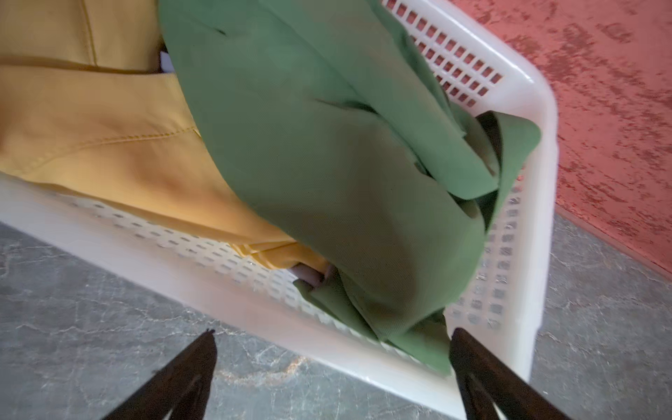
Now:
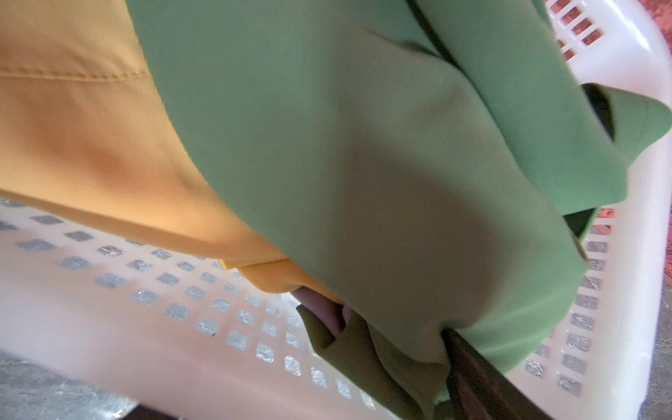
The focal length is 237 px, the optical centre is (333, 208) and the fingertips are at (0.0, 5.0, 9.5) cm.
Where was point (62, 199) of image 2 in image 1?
[152, 208]
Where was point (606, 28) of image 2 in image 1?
[503, 72]
